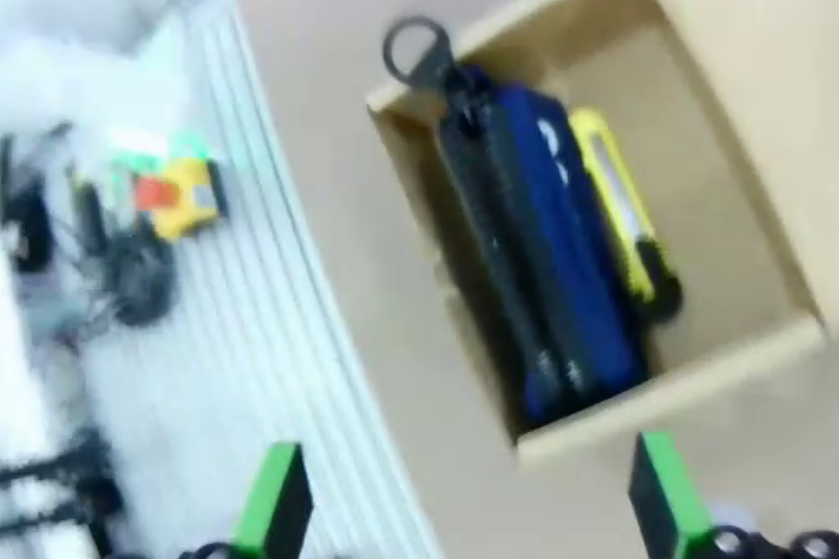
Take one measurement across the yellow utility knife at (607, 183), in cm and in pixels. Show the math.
Actual span: about 14.8 cm
Edge pixels: (574, 111), (669, 318)
Span in pixels = sqrt((669 - 574)^2 + (318 - 111)^2) = 228 px
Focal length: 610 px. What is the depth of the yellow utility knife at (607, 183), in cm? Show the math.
Distance = focal length * actual span / span in pixels = 610 * 14.8 / 228 = 39.6 cm
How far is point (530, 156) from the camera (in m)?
0.316
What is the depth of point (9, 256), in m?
0.850
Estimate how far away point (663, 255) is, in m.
0.373
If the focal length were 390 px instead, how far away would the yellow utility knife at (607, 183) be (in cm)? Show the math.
Distance = focal length * actual span / span in pixels = 390 * 14.8 / 228 = 25.3 cm
